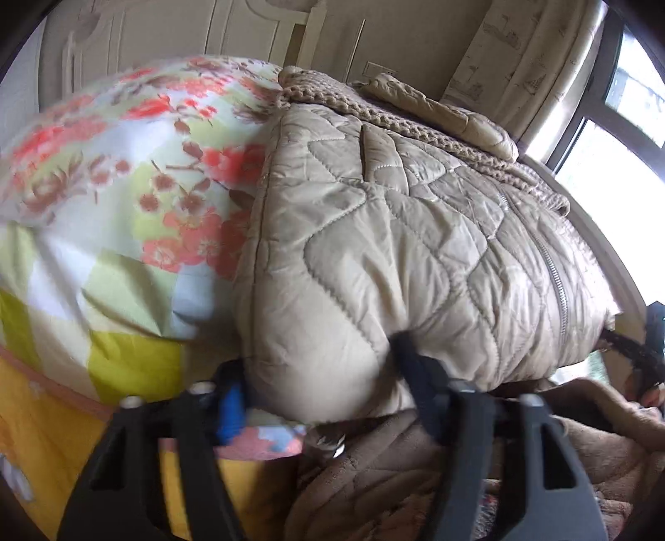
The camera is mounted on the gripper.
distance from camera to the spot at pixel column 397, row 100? ~29.2 centimetres
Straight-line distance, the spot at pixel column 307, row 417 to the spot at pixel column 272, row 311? ~4.3 centimetres
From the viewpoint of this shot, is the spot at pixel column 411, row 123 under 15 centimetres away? no
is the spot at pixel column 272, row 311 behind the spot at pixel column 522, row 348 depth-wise no
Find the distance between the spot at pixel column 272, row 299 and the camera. ~9.4 centimetres
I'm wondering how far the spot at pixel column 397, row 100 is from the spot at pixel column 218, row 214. ~30.3 centimetres
